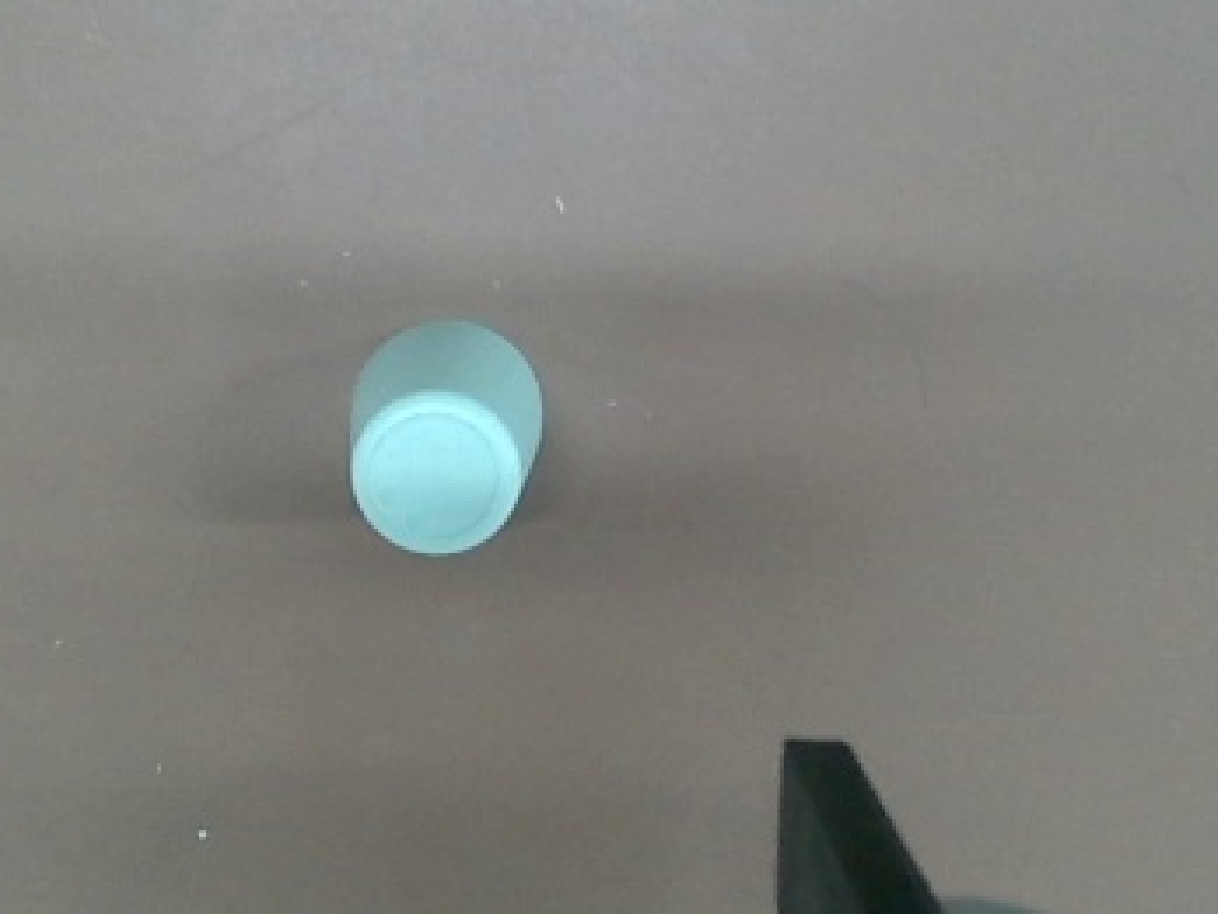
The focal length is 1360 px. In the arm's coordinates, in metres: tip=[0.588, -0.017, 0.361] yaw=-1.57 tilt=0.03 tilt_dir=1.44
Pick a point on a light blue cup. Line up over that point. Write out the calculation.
Light blue cup: pixel (449, 411)
Spot straight below the gripper: (472, 333)
Error right in the image: about -0.006 m
Error up in the image: about -0.015 m
Image right, in the arm's axes = (cos(yaw), sin(yaw)) = (cos(-1.57), sin(-1.57)) = (0.001, -1.000)
Image up, in the arm's axes = (-sin(yaw), cos(yaw)) = (1.000, 0.001)
Move = error right * image right + error up * image up = -0.006 * (0.001, -1.000) + (-0.015) * (1.000, 0.001) = (-0.015, 0.006) m
Goal = tip + move = (0.588, -0.017) + (-0.015, 0.006) = (0.573, -0.011) m
Distance to move = sqrt((-0.015)^2 + 0.006^2) = 0.016 m
Lined up before the move (within 0.02 m)? 0.016 < 0.02, so yes
